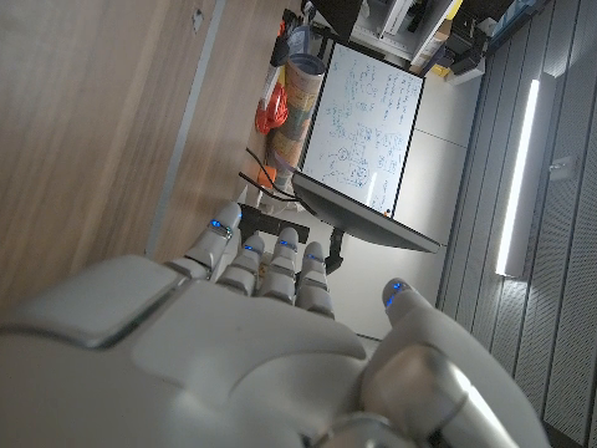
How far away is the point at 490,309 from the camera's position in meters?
1.731

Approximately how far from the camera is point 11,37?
0.117 meters

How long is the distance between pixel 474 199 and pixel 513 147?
465 millimetres

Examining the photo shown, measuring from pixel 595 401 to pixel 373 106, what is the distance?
2010 millimetres

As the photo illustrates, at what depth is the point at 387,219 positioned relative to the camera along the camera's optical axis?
0.608m

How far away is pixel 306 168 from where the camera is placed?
6.786 ft

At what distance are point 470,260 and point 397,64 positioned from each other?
166.5 cm

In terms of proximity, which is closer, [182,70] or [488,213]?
[182,70]

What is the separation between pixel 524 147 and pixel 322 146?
133.8 centimetres

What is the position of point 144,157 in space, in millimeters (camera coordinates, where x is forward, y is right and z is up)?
(221, -112, 45)

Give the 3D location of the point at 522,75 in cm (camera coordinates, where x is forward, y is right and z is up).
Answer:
(195.4, 172.4, 105.5)

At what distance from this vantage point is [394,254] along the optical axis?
2.431 metres

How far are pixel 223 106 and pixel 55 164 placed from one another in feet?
0.779

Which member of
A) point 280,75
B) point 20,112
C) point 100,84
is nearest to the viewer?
point 20,112

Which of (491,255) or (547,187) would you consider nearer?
(547,187)

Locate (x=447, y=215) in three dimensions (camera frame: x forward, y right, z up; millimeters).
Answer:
(2430, 1393, 70)

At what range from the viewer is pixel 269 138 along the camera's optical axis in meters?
1.024

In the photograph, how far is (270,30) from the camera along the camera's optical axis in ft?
1.602

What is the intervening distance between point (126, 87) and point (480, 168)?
2643mm

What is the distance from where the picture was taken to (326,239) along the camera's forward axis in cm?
236.8

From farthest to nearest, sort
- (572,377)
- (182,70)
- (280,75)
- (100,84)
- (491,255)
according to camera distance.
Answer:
1. (491,255)
2. (572,377)
3. (280,75)
4. (182,70)
5. (100,84)

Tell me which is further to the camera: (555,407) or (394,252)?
(394,252)

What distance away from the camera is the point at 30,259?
14.9 cm
